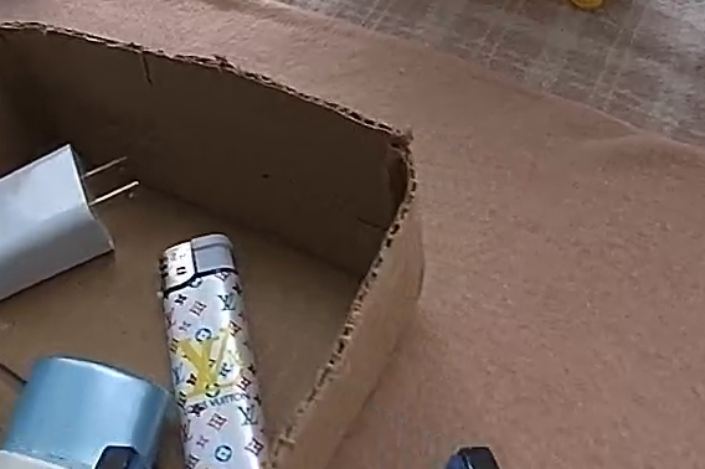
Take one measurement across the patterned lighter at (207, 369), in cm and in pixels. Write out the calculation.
Physical size ~ 2.3 cm
Edge pixels: (171, 375), (255, 363)
Apparent size = sqrt((255 - 171)**2 + (375 - 363)**2) = 85 px
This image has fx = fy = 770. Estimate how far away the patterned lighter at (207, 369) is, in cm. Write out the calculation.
Distance from the camera = focal length * physical size / apparent size = 770 * 2.3 / 85 = 20.8 cm
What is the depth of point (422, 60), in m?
0.276
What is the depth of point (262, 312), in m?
0.228
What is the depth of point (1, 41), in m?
0.238
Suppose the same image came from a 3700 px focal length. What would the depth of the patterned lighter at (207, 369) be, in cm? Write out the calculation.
Distance from the camera = focal length * physical size / apparent size = 3700 * 2.3 / 85 = 100.1 cm
